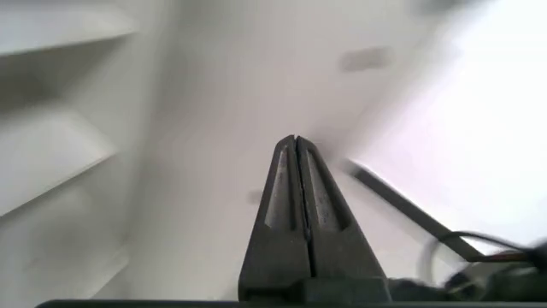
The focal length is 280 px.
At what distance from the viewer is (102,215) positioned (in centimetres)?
37.5

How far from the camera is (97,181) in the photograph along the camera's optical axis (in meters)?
0.343

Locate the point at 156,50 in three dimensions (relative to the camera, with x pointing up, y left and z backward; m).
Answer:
(0.123, 0.131, -0.319)

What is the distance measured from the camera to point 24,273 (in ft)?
0.990

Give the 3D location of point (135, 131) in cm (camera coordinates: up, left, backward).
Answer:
(3.4, 17.3, -35.6)

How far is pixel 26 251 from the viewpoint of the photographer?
0.292 m

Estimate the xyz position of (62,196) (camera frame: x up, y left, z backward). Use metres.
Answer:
(-0.043, 0.231, -0.307)

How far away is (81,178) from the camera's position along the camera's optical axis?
0.323 meters

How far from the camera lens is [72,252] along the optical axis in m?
0.359

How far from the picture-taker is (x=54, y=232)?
1.040ft

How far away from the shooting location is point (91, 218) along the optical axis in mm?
361

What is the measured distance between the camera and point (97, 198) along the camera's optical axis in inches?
13.87
